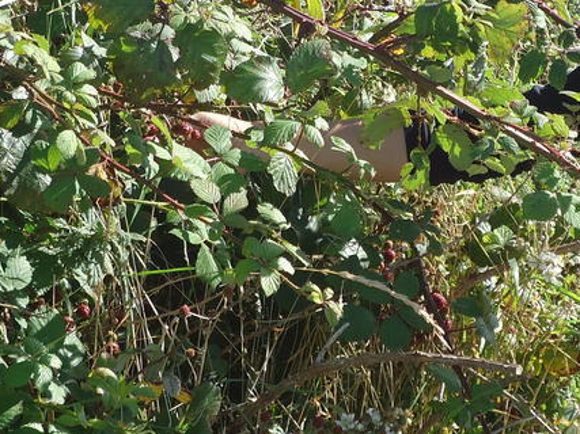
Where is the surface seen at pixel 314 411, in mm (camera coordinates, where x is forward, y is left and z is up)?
(2364, -45, -348)

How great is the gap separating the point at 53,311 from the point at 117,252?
161 mm

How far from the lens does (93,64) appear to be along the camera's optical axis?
1711 mm

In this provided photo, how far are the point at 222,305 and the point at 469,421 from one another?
0.60 m

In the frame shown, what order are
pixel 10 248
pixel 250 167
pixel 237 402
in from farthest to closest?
1. pixel 237 402
2. pixel 10 248
3. pixel 250 167

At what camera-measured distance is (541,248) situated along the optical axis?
7.64ft

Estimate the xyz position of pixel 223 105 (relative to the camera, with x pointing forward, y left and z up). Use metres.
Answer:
(1.79, 0.09, 0.15)

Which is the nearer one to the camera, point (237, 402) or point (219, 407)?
point (219, 407)

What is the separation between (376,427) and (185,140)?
629 millimetres

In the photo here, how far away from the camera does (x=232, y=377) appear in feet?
7.92

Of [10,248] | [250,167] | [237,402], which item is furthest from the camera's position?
[237,402]

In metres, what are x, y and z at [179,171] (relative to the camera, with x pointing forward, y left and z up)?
(1.59, 0.13, 0.06)

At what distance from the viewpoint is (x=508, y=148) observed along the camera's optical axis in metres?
1.54

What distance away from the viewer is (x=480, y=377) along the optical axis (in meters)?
1.99

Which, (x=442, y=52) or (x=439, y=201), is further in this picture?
(x=439, y=201)

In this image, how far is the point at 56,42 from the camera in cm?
199

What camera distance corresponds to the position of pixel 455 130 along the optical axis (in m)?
1.55

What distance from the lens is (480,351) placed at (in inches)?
83.7

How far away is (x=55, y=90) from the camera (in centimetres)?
151

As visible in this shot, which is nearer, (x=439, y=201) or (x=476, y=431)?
(x=476, y=431)

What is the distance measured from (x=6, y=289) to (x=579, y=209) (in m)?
0.76

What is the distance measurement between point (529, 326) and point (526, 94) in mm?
569

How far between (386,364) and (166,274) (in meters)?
0.48
